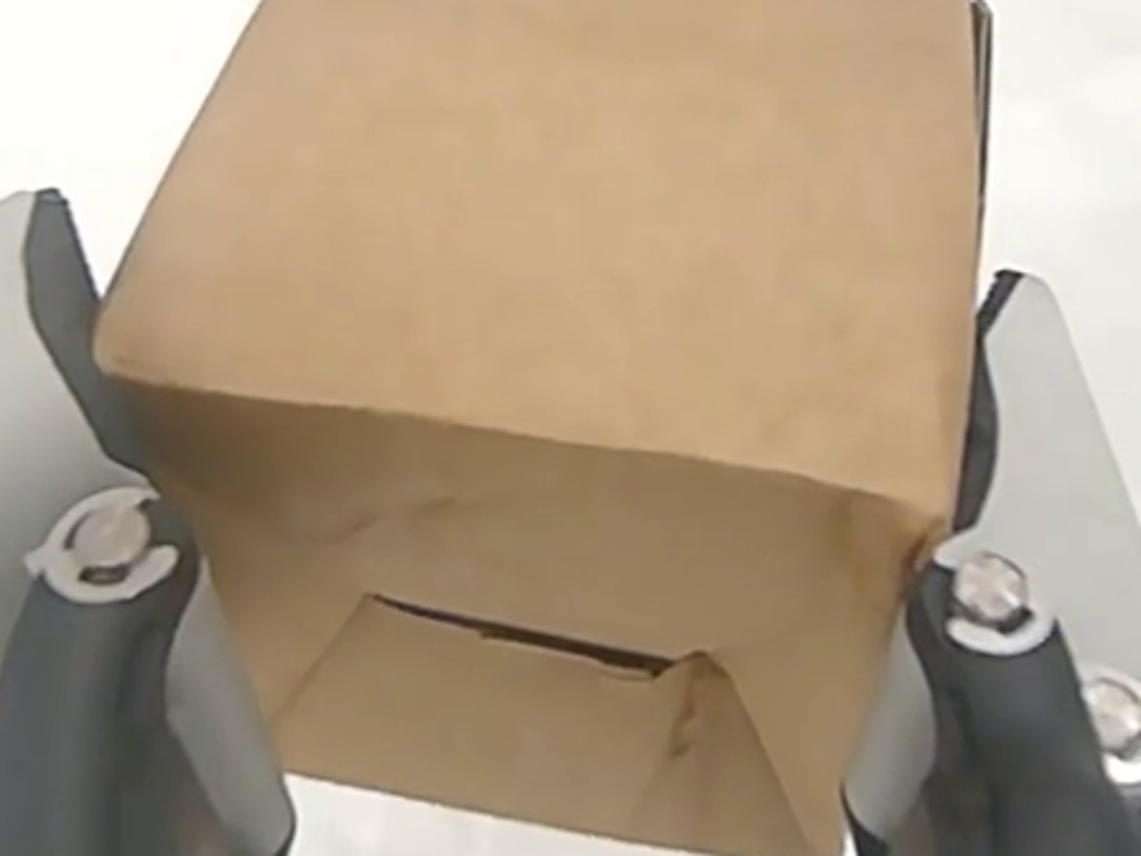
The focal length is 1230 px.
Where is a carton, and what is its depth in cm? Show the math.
Position in the image: (564, 253)
Endpoints: (108, 295), (960, 417)
Span in the image = √((960 − 108)² + (417 − 295)²) = 861 px
Actual span ≈ 7.3 cm
Distance = focal length × actual span / span in the image = 1230 × 7.3 / 861 = 10.4 cm
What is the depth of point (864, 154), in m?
0.122
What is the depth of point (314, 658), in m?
0.120
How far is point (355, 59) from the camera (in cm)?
12.5
